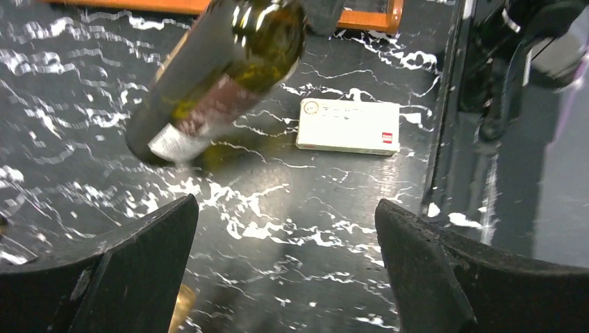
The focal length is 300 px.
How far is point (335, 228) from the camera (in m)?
0.354
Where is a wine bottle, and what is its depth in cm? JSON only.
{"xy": [236, 55], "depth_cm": 19.4}
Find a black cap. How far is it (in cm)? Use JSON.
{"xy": [321, 17], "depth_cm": 17.6}
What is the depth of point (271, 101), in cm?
38.3
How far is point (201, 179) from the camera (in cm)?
37.3
